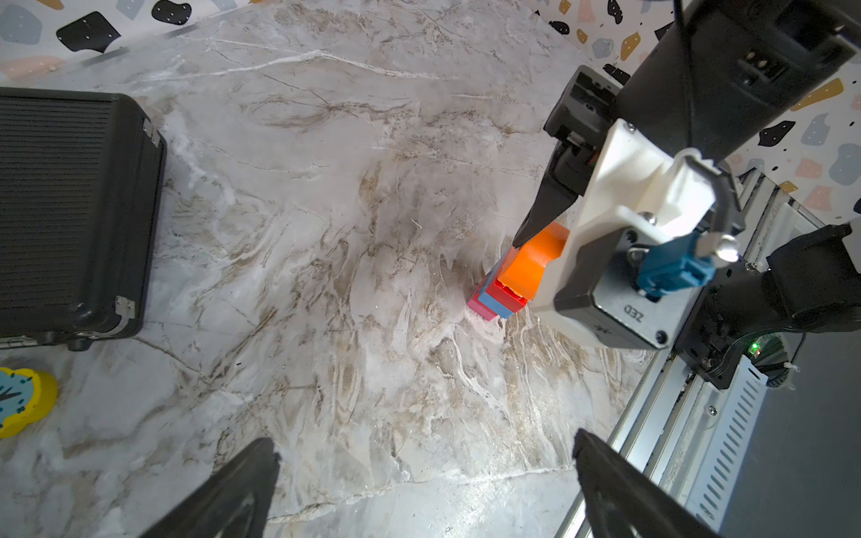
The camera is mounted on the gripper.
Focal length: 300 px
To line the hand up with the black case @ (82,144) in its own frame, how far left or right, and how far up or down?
29.0 centimetres left, 6.8 centimetres up.
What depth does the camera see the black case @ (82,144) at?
25.6 centimetres.
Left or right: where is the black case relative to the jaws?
Left.
